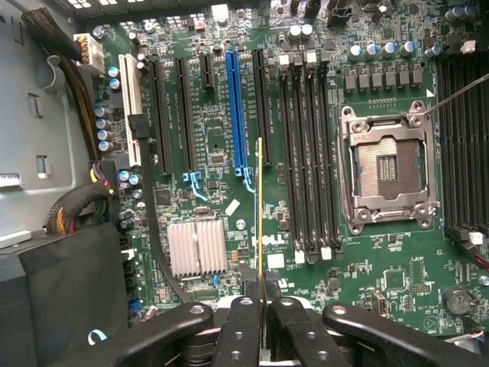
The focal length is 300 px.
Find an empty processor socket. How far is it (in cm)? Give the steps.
Location: (390, 165)
Opposite edges: (383, 116), (391, 220)
Size in pixels = √((391 - 383)² + (220 - 116)²) = 104 px
Real size ≈ 8.2 cm
Distance from the camera = focal length × real size / size in pixels = 300 × 8.2 / 104 = 23.7 cm
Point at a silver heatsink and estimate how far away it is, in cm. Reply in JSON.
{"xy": [198, 246], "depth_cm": 24.4}
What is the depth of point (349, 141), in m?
0.24
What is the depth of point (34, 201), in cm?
17.8
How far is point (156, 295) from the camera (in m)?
0.25
